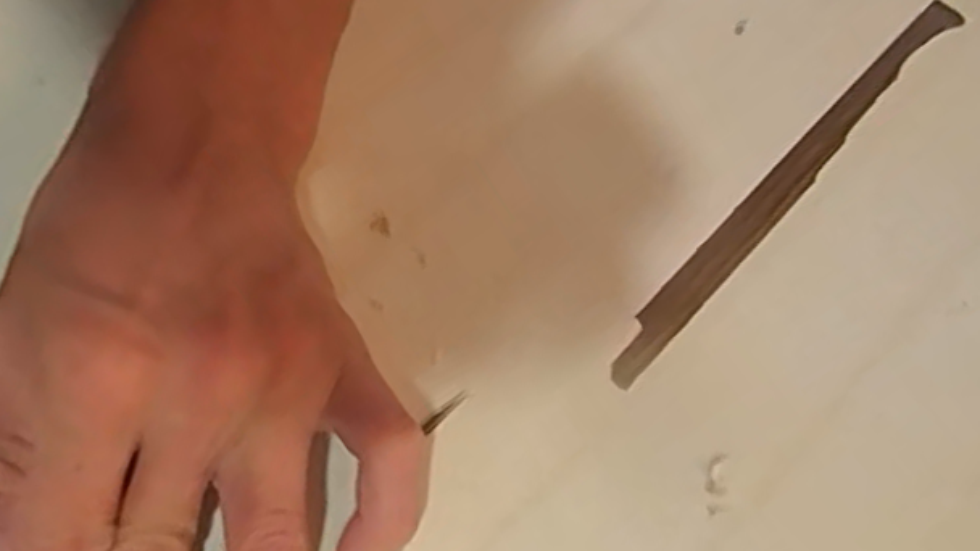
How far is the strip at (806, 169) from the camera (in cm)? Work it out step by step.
Edge pixels: (948, 7), (610, 377)
Physical size ≈ 14.9 cm
Apparent size = √((948 − 610)² + (377 − 7)²) = 501 px
Focal length ≈ 950 px
Depth = focal length × physical size ÷ apparent size = 950 × 14.9 ÷ 501 = 28.3 cm
